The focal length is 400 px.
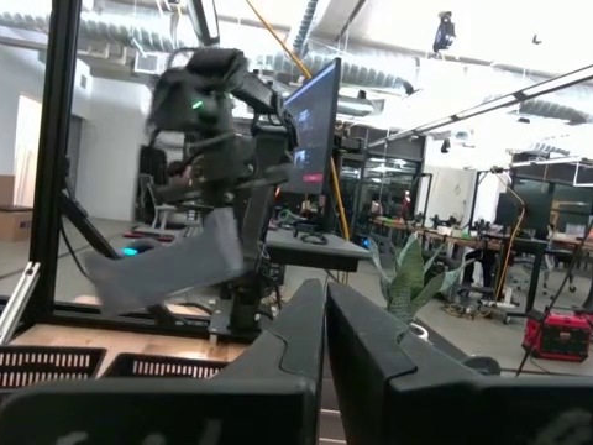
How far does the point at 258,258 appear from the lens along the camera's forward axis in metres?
0.699

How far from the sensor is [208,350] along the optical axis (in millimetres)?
692

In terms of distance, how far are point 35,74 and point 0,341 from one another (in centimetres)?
562.9

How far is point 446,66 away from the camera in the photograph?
14.104 feet

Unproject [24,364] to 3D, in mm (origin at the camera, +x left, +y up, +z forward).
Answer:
(339, -176, 486)

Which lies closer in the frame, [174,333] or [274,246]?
[174,333]

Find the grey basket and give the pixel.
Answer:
(166,272)

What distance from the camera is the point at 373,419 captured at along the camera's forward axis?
0.065 m

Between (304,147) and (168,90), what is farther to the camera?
(304,147)

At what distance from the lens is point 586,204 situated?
4.548m

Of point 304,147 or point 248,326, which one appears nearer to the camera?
point 248,326

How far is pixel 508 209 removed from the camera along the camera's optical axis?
4.242 metres

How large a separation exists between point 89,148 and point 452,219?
173.20 inches

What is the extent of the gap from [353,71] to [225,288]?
403.3 centimetres

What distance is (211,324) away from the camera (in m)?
0.748

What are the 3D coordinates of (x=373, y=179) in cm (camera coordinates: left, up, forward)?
(-94.7, 52.4, 494.5)

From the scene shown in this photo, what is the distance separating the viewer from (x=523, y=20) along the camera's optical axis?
11.364 feet

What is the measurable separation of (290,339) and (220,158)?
470 millimetres
